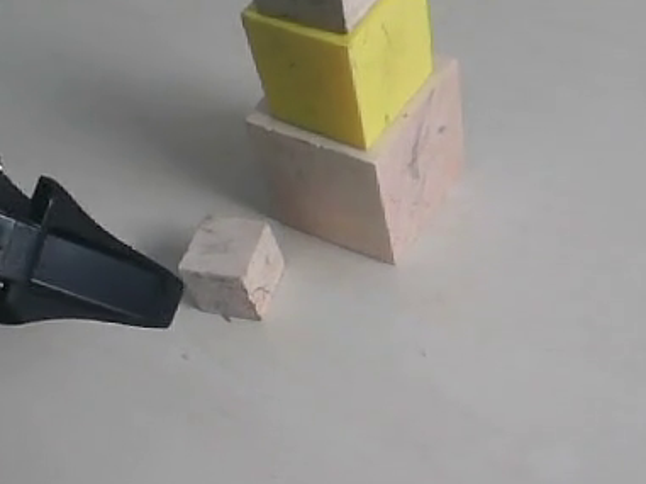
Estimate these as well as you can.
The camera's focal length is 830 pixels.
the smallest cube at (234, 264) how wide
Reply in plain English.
To grasp the smallest cube at (234, 264), the gripper must open about 5.4 cm.
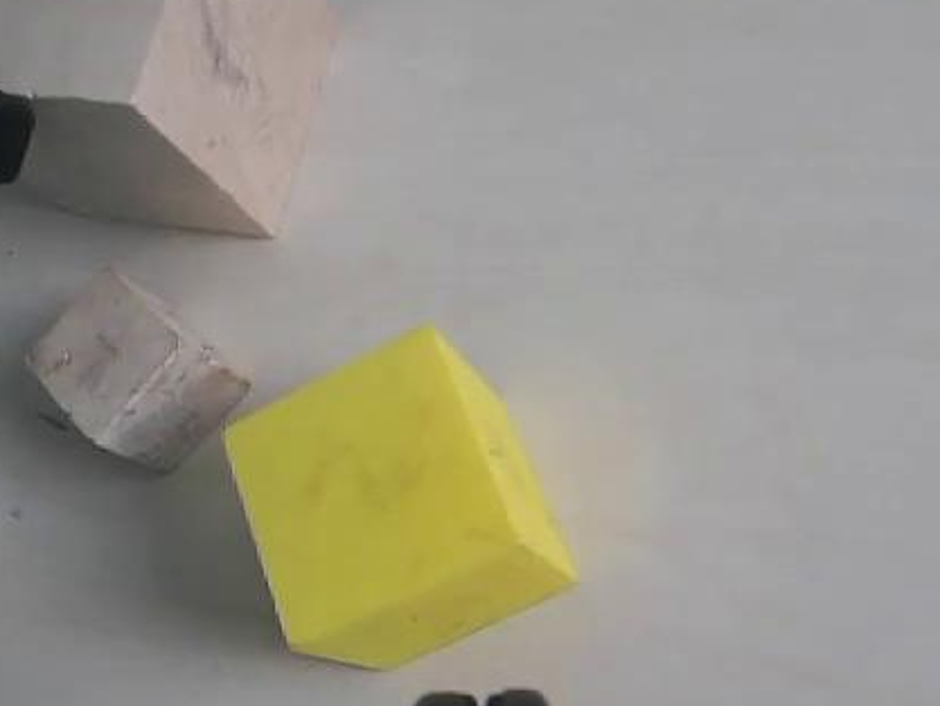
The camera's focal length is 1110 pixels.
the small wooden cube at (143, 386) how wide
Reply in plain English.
To grasp the small wooden cube at (143, 386), the gripper must open about 5.3 cm.
